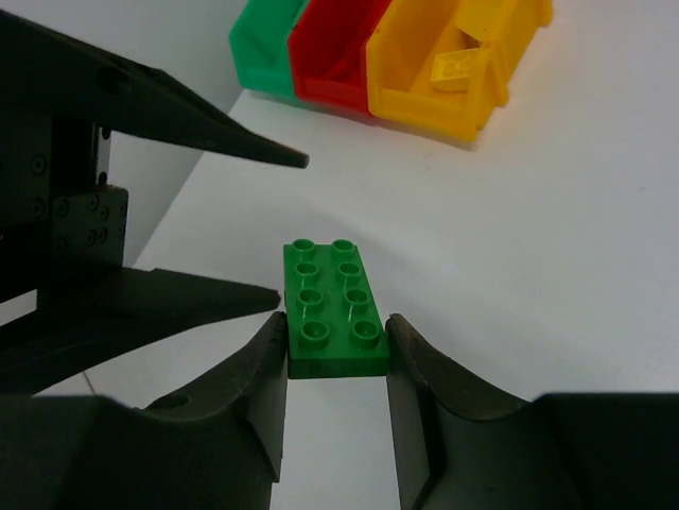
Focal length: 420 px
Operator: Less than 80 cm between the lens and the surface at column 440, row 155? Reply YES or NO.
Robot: YES
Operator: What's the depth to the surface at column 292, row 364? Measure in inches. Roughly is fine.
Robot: Maybe 5 in.
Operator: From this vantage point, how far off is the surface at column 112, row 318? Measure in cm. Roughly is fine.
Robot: Roughly 15 cm.
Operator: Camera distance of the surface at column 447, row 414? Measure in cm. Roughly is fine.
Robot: Its depth is about 6 cm.
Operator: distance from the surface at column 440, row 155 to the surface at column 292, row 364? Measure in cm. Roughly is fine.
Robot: Looks like 33 cm.
